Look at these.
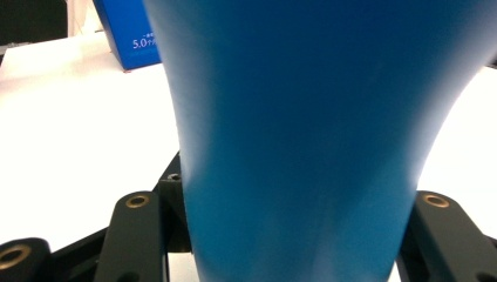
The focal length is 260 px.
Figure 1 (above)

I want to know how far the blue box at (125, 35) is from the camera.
313 mm
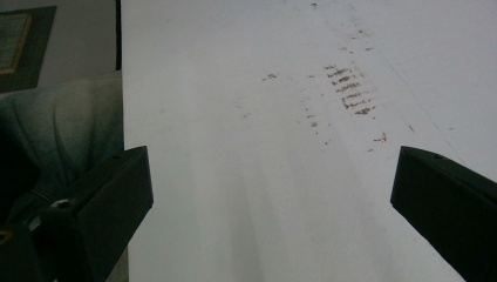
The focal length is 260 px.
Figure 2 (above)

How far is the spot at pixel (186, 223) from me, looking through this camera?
211 mm
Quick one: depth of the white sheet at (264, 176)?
229 mm
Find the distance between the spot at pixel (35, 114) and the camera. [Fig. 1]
253 mm
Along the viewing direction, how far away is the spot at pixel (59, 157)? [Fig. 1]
203 mm
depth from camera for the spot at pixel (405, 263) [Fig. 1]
70 mm
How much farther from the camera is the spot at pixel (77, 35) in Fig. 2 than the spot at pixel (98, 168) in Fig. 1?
1112 mm
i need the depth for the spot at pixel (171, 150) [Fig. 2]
243 mm
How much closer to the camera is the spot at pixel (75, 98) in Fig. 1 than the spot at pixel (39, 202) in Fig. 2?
66 mm
